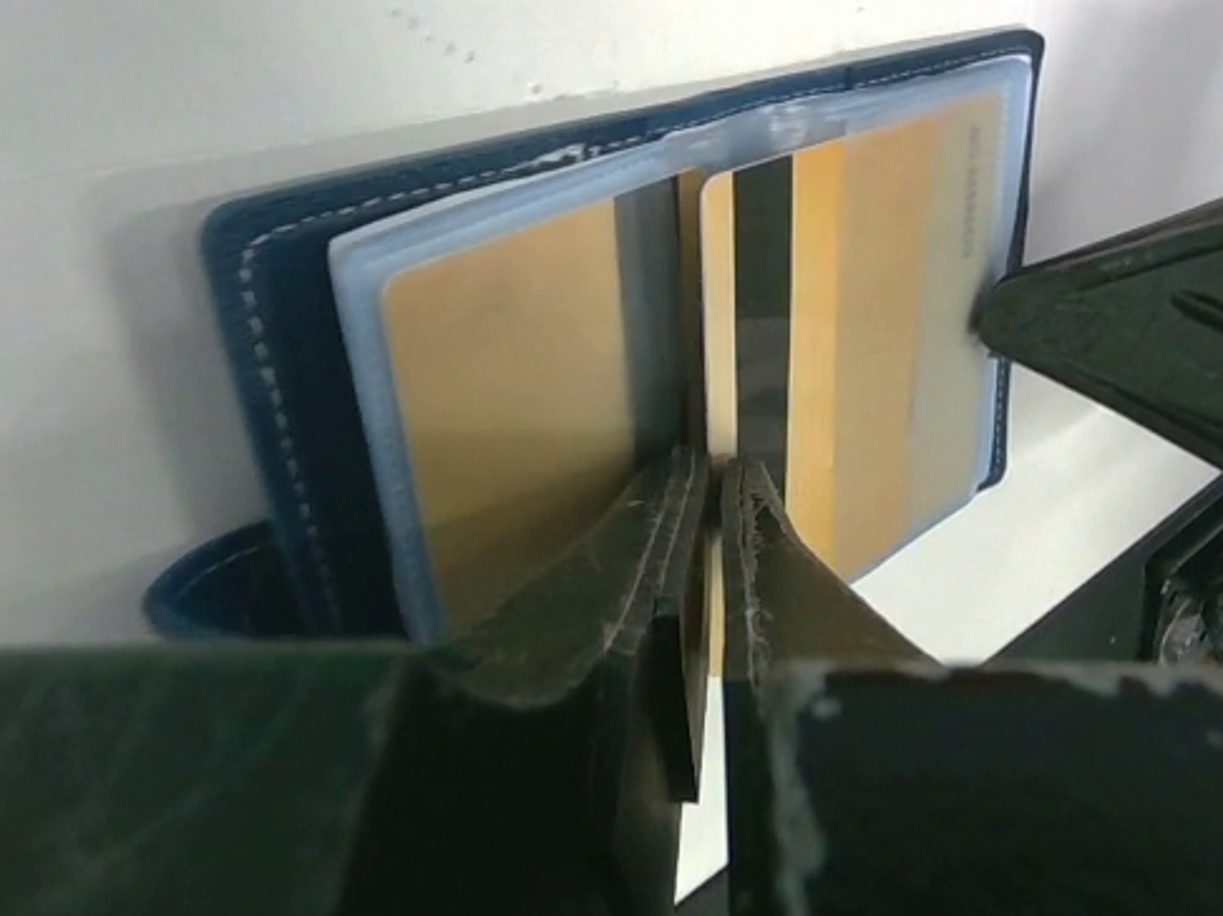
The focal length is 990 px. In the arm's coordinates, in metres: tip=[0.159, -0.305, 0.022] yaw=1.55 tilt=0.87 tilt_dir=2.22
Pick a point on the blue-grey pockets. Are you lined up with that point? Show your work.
Blue-grey pockets: pixel (361, 378)
Going straight down, the gripper lands at: (644, 435)
Gap right in the image ≈ -0.047 m
Gap up in the image ≈ 0.026 m
Image right, in the arm's axes = (cos(yaw), sin(yaw)) = (cos(1.55), sin(1.55)) = (0.021, 1.000)
Image up, in the arm's axes = (-sin(yaw), cos(yaw)) = (-1.000, 0.021)
Move = gap right × image right + gap up × image up = -0.047 × (0.021, 1.000) + 0.026 × (-1.000, 0.021) = (-0.027, -0.046) m
Goal = tip + move = (0.159, -0.305) + (-0.027, -0.046) = (0.132, -0.351) m
Length of the move = √((-0.027)² + (-0.046)²) = 0.053 m
Lined up (within 0.02 m)? 0.053 ≥ 0.02, so no
